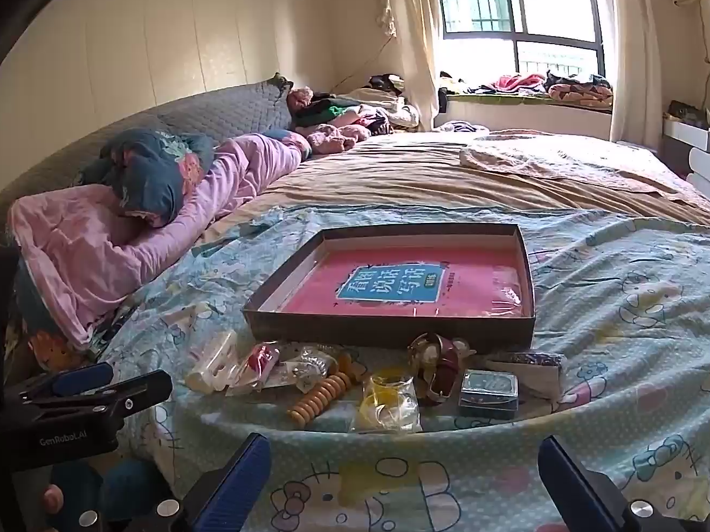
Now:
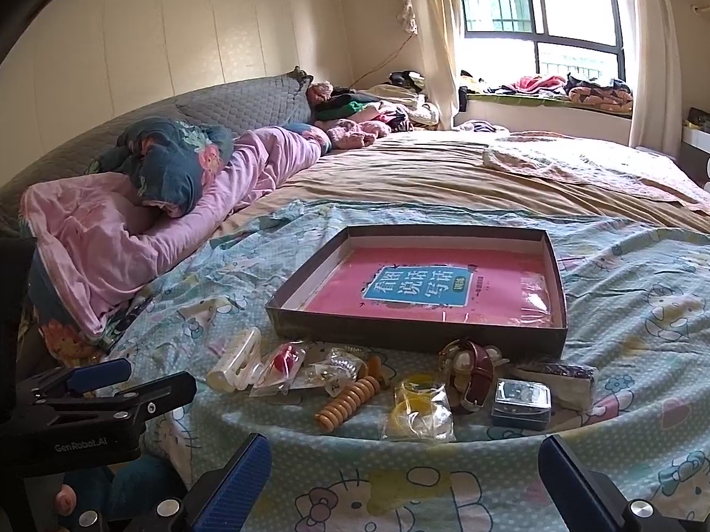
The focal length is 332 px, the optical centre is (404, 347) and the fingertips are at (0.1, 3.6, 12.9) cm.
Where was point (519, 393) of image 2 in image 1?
[486, 383]
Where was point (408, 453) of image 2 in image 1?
[376, 444]
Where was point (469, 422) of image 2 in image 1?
[437, 413]
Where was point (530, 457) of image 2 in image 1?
[498, 446]
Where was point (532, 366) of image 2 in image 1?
[500, 357]
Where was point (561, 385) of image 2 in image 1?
[529, 374]
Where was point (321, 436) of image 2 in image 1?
[293, 431]
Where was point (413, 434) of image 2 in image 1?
[379, 426]
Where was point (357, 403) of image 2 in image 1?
[328, 398]
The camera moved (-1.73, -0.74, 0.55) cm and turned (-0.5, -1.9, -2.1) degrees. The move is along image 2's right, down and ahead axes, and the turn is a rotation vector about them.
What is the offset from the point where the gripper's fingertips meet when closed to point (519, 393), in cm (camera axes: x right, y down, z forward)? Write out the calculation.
Same point in image 1: (486, 383)
Lens distortion: too large to triangulate
Estimated depth ≈ 23.4 cm
Right of the camera ≈ 8.6 cm
Down from the camera ≈ 3.5 cm
Offset = (right, down, depth) − fingertips = (8.6, 3.5, 23.4) − (0.1, 3.6, 12.9) = (8.5, -0.1, 10.5) cm
Would closing now pinch that exact spot? no
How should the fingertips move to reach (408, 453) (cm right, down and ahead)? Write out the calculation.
Same point in image 1: (376, 444)
Lens distortion: too large to triangulate
Estimated depth ≈ 21.3 cm
Right of the camera ≈ 0.3 cm
Down from the camera ≈ 7.1 cm
Offset = (right, down, depth) − fingertips = (0.3, 7.1, 21.3) − (0.1, 3.6, 12.9) = (0.2, 3.5, 8.4) cm
Would closing now pinch that exact spot? no
